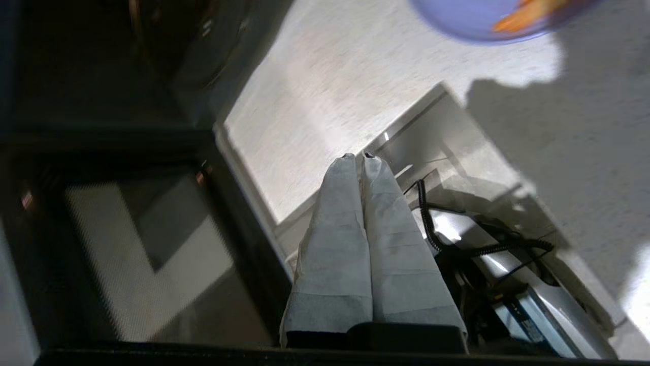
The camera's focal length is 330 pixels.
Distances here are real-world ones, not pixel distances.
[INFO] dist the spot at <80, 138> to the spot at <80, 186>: 60 millimeters
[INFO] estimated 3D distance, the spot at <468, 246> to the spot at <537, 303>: 207 millimeters
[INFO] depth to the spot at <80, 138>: 380 millimeters
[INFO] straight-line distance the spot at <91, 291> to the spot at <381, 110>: 349 millimeters
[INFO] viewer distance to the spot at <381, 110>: 361 millimeters
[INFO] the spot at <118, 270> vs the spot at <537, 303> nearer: the spot at <118, 270>
